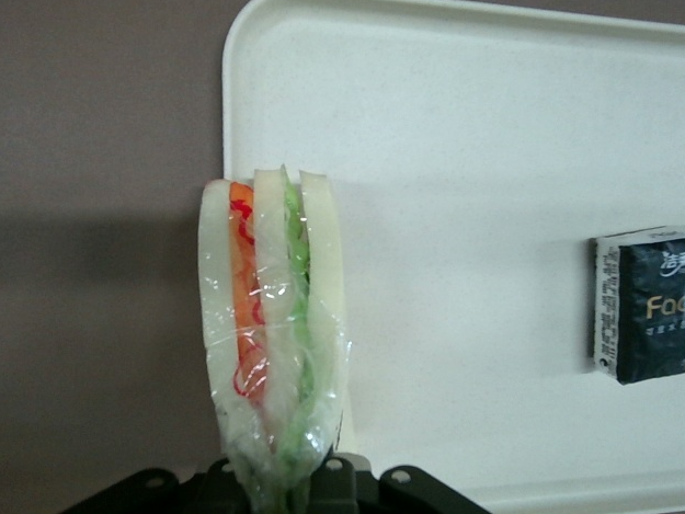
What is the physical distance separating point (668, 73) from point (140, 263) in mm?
278

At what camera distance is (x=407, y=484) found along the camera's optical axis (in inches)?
4.03

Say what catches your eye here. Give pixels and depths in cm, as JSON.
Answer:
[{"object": "sandwich", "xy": [273, 346], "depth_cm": 11.9}]

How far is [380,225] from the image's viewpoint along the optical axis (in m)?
0.204

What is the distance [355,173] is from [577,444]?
199 millimetres

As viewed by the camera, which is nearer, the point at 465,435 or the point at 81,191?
the point at 81,191

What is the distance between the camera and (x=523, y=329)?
0.223 metres

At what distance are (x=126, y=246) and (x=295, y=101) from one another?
9.9cm

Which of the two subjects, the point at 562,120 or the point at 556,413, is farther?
the point at 556,413

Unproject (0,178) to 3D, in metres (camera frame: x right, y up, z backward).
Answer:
(-0.142, 0.033, -0.177)

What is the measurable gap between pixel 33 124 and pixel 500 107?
20.7 cm

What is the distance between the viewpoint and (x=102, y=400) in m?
0.196

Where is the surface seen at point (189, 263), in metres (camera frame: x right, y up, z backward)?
(-0.070, -0.003, -0.194)

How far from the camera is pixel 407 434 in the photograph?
22.0 centimetres

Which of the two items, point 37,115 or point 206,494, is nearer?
point 206,494

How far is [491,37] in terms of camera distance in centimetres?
20.1

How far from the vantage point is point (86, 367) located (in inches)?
7.61

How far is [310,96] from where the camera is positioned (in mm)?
191
